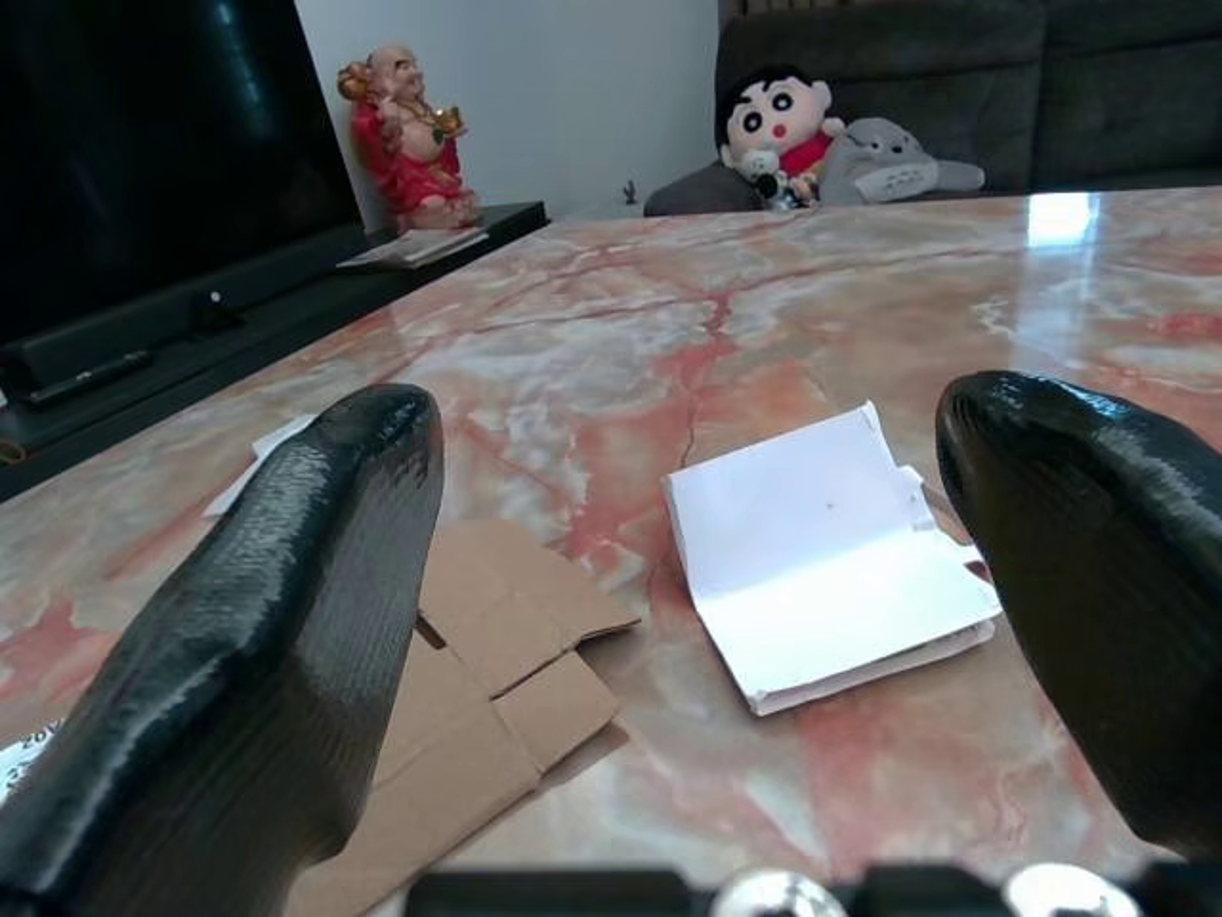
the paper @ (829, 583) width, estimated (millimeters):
90
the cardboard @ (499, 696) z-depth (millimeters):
254
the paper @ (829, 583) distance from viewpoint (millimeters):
264
